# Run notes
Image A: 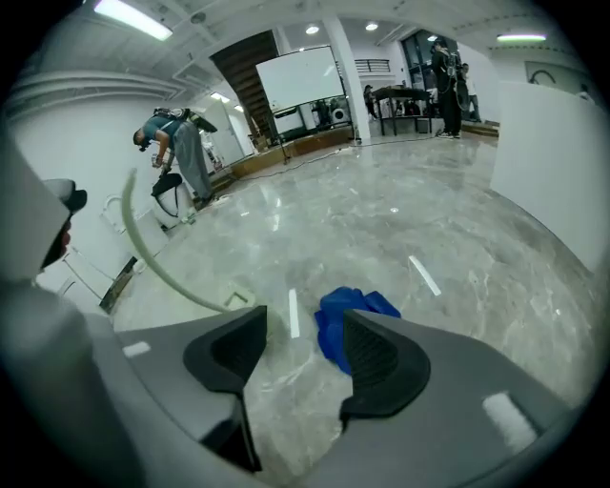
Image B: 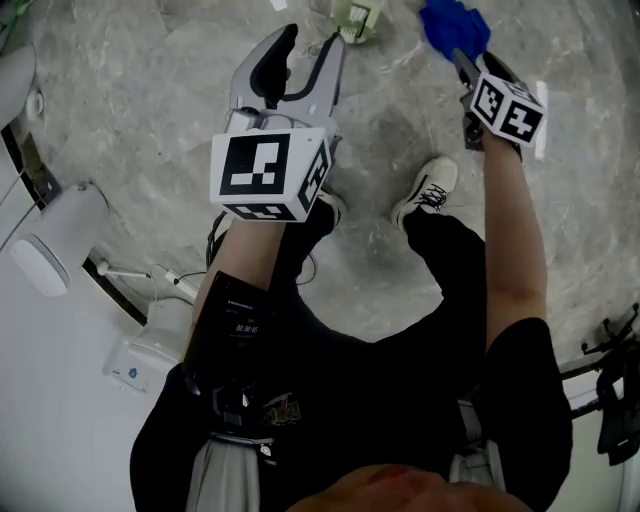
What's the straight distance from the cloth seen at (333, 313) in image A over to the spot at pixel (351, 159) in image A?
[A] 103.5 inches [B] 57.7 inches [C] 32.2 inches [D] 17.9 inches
B
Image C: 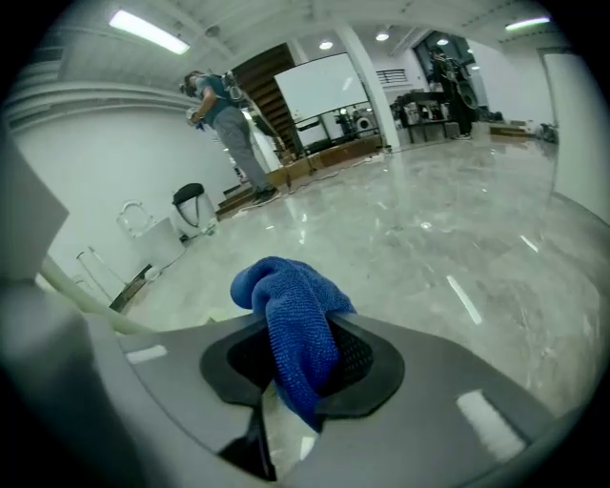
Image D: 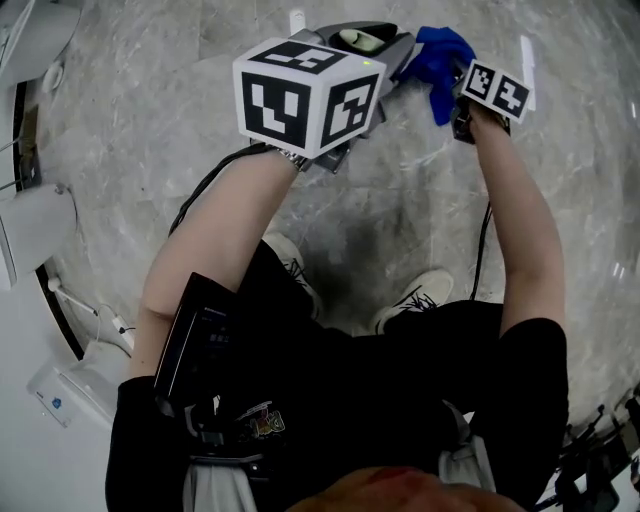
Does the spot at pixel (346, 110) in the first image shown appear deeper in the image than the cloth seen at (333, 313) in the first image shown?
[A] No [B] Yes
B
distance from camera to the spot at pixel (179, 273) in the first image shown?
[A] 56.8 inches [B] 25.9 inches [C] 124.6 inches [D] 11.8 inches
B
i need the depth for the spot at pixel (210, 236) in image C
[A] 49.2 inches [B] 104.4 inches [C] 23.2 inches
A
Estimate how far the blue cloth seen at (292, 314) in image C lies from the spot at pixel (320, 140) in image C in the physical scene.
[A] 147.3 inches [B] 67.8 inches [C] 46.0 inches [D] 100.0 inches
A
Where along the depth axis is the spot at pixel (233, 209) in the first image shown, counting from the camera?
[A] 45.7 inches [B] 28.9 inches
A
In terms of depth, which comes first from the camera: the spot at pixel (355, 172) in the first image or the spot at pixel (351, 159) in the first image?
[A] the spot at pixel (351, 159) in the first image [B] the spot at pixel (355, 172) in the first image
B
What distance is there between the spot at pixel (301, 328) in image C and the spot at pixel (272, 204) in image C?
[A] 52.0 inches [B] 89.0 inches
A
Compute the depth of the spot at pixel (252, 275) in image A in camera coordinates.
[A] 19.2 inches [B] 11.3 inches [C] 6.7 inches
A
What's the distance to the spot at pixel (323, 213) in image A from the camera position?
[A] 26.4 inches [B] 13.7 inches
A
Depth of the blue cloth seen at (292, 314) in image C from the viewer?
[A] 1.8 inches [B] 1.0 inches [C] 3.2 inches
C
